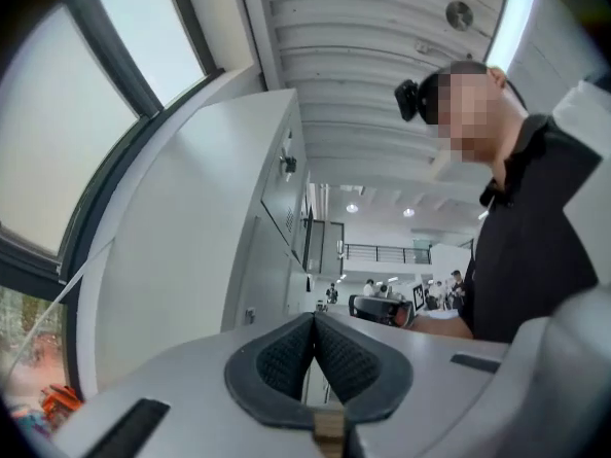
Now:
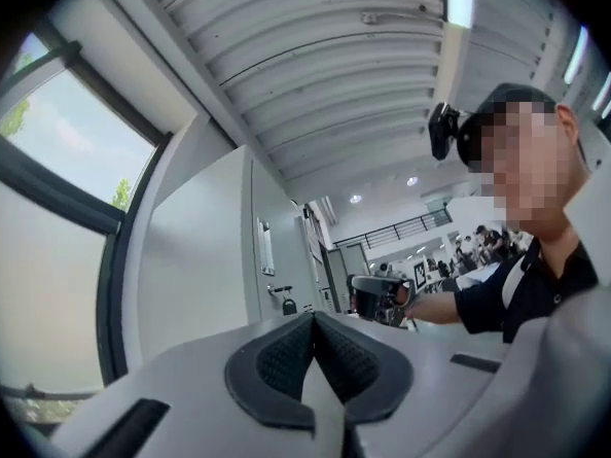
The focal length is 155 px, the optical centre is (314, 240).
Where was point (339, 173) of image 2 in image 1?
[347, 168]
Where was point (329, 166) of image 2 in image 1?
[341, 159]
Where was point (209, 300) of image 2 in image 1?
[241, 138]
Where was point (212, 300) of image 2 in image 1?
[244, 138]
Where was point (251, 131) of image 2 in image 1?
hidden
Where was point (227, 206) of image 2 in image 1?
[275, 107]
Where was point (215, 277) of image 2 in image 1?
[253, 129]
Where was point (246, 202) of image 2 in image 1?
[286, 110]
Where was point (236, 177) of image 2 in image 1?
[285, 98]
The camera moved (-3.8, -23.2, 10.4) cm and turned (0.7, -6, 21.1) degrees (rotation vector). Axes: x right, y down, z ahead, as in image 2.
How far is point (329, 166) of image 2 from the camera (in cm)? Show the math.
In image 1: (341, 159)
Lens distortion: too large to triangulate
Depth: about 174.3 cm
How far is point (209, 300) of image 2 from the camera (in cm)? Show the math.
In image 1: (241, 138)
Lens distortion: too large to triangulate
Depth: about 19.0 cm
